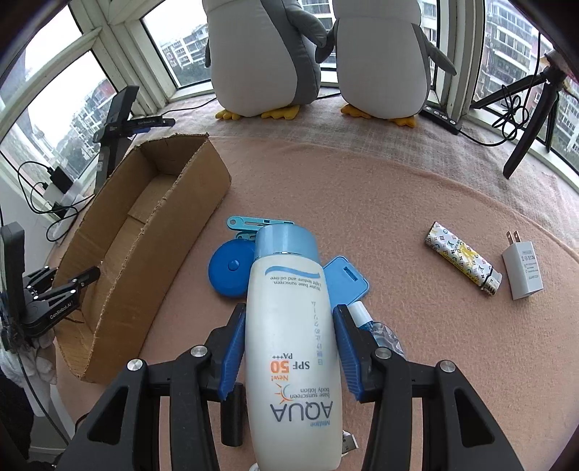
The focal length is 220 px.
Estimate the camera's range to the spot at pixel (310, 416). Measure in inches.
Depth: 2.9 inches.
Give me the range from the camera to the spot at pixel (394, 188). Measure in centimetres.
Maybe 19.3 centimetres.
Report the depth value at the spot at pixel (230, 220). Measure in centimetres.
Looks like 17.7 centimetres.
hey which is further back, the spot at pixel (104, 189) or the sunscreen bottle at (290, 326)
The more distant is the spot at pixel (104, 189).
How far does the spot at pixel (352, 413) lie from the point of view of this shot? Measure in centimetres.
Close to 12.1 centimetres.
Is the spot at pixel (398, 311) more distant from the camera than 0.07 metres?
Yes
